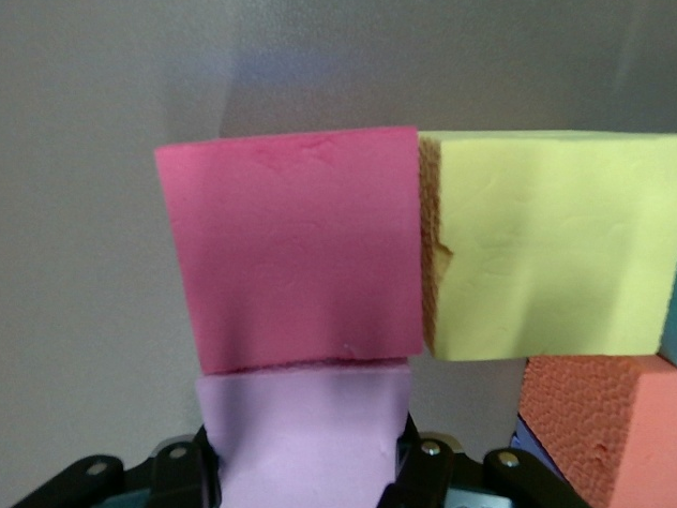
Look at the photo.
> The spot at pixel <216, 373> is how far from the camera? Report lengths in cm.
11.1 centimeters
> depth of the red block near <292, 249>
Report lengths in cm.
9.8 centimeters
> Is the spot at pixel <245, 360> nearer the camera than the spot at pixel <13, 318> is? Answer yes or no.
yes
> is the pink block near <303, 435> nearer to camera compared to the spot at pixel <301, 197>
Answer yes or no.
no
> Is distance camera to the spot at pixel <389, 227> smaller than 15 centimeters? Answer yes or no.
yes
